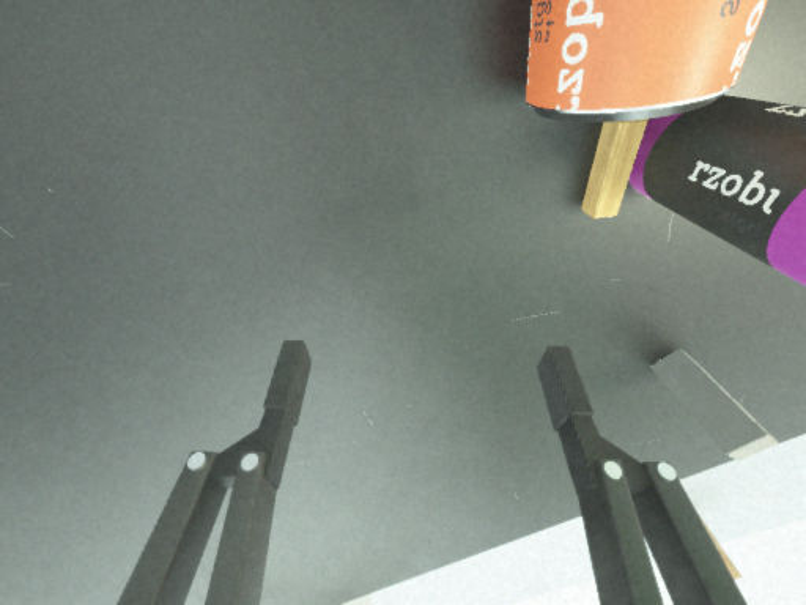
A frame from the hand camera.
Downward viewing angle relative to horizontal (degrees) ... 52
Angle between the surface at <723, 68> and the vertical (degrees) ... 71
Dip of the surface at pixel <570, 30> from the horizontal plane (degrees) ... 62
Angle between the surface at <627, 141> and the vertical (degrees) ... 90
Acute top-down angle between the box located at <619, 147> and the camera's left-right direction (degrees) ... 85
